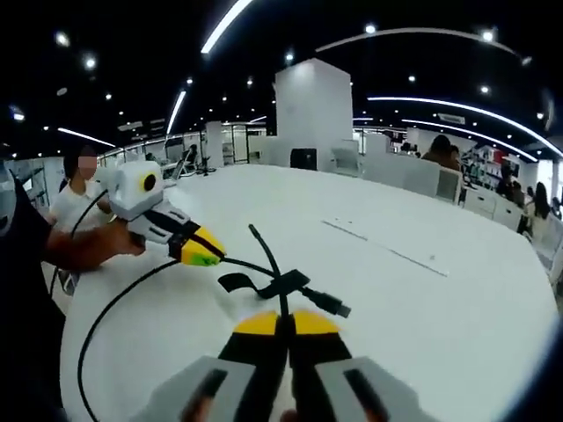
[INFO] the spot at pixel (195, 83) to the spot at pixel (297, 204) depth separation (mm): 2358
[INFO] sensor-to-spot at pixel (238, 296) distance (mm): 214
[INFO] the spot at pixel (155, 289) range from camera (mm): 210
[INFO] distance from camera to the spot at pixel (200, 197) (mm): 684
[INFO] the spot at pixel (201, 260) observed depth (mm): 199
